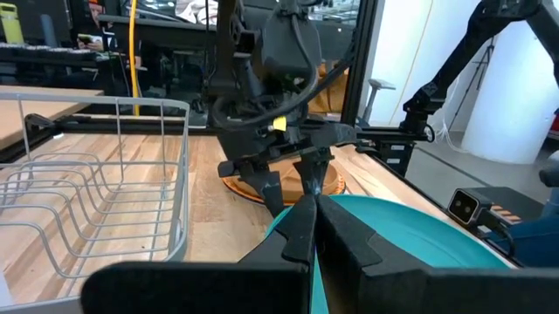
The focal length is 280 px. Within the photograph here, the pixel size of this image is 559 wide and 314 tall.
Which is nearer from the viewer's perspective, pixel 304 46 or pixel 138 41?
pixel 304 46

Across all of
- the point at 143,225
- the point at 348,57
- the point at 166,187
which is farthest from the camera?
the point at 348,57

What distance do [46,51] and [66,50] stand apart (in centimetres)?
11.4

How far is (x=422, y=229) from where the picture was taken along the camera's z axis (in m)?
0.371

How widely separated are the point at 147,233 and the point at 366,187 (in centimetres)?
37.9

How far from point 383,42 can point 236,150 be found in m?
3.547

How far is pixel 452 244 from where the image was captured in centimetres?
34.5

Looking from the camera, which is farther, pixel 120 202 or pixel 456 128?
pixel 456 128

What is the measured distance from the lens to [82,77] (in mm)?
2238

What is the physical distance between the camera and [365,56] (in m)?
0.772

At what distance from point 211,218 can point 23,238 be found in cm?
21.8

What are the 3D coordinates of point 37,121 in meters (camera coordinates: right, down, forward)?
(-0.561, -0.088, 0.641)

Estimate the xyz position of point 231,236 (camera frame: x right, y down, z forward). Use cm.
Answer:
(-6.6, 10.0, 36.9)

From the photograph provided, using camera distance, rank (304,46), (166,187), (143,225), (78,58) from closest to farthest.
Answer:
1. (304,46)
2. (143,225)
3. (166,187)
4. (78,58)

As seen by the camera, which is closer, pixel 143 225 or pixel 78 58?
pixel 143 225

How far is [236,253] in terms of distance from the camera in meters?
0.340

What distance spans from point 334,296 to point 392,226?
1.105 feet

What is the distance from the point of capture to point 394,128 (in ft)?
3.095

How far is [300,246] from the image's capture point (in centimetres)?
6.6

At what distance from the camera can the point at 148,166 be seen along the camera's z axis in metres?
0.539

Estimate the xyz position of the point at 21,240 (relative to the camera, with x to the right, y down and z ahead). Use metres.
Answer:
(-0.306, 0.094, 0.328)

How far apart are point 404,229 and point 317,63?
0.249 meters

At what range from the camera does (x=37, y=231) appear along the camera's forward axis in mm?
343
